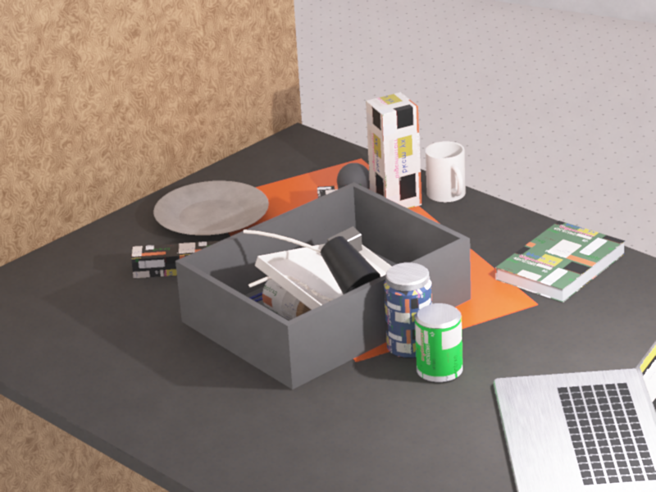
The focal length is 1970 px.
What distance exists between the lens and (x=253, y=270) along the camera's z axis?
344.9cm

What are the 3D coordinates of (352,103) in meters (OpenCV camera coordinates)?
(0.073, -0.428, 5.940)

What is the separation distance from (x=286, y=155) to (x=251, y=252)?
545mm

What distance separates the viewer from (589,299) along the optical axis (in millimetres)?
3386

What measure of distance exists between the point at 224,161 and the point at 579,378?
3.460 ft

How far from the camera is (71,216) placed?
145.33 inches

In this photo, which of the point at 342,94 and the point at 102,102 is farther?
the point at 342,94

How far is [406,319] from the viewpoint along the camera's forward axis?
3.208 meters

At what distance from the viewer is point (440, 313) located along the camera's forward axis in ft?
10.368

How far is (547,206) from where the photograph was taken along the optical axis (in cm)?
530.4

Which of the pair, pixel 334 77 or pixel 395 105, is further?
pixel 334 77

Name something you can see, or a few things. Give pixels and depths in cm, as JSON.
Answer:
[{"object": "plate", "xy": [211, 207], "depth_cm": 374.7}, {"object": "laptop", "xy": [581, 429], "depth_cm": 302.6}]

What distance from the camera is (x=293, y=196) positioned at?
3778 millimetres

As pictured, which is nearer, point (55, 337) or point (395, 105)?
point (55, 337)

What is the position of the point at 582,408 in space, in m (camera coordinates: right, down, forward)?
(0.396, 0.253, 3.075)

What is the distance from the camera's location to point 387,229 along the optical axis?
3.506m

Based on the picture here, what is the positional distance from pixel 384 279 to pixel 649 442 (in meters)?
0.528

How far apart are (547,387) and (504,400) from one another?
0.253ft
